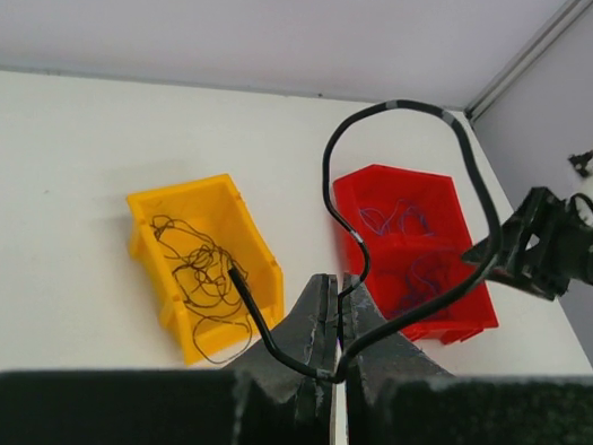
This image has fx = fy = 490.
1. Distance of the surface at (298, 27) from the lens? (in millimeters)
724 millimeters
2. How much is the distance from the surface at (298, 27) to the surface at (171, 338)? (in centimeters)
47.0 centimeters
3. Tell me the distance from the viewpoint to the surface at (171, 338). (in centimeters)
54.0 centimeters
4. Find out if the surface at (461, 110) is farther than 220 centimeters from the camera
no
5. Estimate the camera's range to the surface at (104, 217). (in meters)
0.585 meters
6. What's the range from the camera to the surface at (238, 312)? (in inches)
22.6 inches
